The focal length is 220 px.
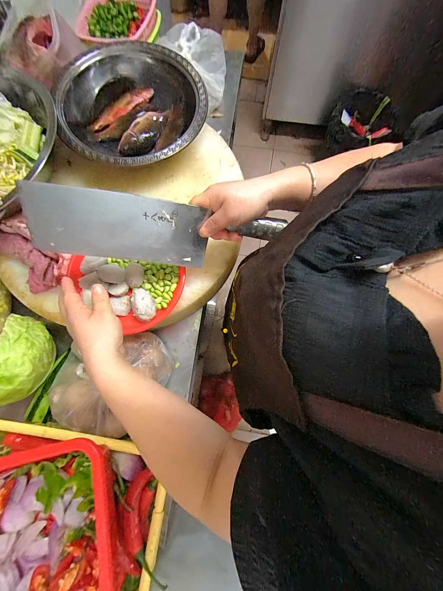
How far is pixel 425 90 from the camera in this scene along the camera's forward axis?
1.129 meters

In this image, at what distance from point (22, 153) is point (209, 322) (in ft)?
3.279

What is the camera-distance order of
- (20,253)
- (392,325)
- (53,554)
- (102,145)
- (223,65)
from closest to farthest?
1. (392,325)
2. (53,554)
3. (20,253)
4. (102,145)
5. (223,65)

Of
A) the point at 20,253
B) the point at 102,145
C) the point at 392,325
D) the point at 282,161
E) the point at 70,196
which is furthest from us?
the point at 282,161

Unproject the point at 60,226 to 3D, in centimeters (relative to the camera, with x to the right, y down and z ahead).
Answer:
(-18.9, -8.1, 25.9)

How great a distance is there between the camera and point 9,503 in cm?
30.1

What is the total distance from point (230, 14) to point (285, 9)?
0.999 metres

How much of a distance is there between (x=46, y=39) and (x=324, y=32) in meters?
1.377

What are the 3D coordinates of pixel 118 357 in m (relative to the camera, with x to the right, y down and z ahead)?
(-0.125, 0.075, 0.268)

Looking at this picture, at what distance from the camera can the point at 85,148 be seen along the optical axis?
14.68 inches

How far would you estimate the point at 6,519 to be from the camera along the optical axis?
0.294m

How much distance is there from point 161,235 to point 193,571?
0.602 m

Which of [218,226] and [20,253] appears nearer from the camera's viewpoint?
[218,226]

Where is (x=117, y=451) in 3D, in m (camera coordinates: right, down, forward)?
(-0.161, 0.243, 0.344)

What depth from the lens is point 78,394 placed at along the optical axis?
35.3 centimetres

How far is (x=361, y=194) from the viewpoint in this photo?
0.529ft

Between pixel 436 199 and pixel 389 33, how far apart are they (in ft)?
4.654

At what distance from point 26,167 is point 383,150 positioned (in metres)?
0.563

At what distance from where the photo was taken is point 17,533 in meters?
0.294

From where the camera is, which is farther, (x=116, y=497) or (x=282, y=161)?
(x=282, y=161)

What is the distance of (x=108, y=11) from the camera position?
55.9 cm

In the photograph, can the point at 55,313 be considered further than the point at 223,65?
No

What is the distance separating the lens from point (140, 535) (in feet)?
1.030
